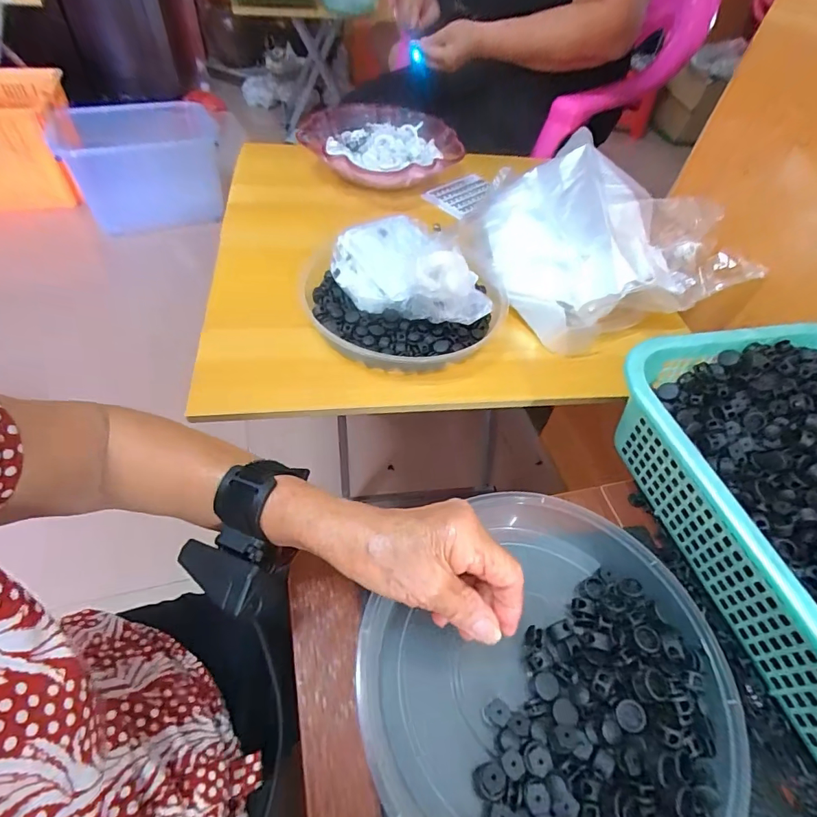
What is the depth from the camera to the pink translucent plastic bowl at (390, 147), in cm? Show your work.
Edges: (295, 138), (465, 153)
Real size across the view ≈ 28.7 cm
Size in pixels = sqrt((465 - 295)^2 + (153 - 138)^2) = 171 px
Focal length ≈ 450 px
Depth = focal length * real size / size in pixels = 450 * 28.7 / 171 = 75.5 cm
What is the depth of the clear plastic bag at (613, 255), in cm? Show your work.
Edges: (569, 138), (695, 305)
Real size across the view ≈ 27.6 cm
Size in pixels = sqrt((695 - 569)^2 + (305 - 138)^2) = 209 px
Depth = focal length * real size / size in pixels = 450 * 27.6 / 209 = 59.4 cm
